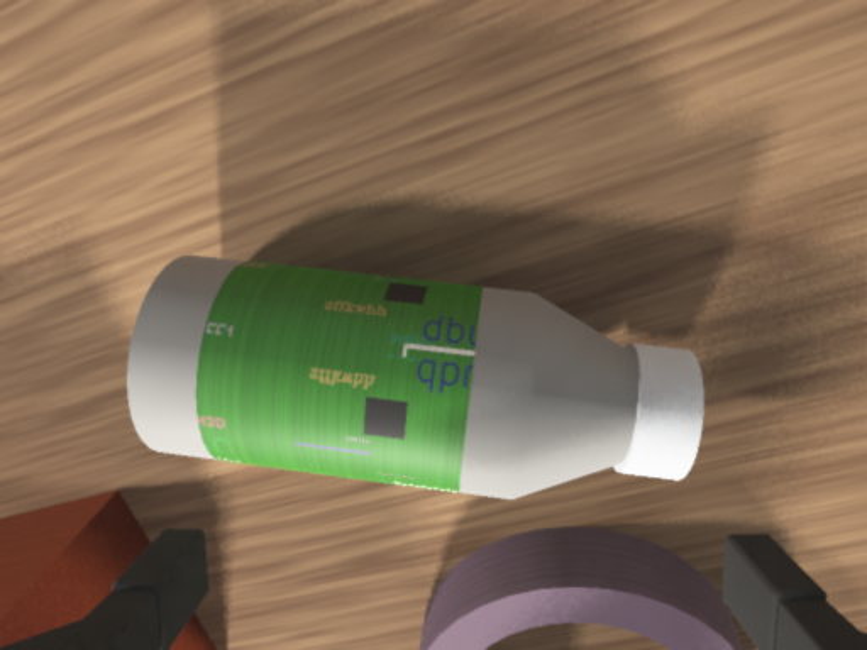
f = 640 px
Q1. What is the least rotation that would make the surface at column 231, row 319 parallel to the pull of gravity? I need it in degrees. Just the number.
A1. 41

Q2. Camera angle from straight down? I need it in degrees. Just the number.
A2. 24

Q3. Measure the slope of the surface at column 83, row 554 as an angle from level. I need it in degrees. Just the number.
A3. 90

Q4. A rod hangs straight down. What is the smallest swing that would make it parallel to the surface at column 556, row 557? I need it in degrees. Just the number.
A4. 0

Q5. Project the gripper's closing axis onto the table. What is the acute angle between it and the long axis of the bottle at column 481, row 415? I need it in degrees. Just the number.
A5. 5

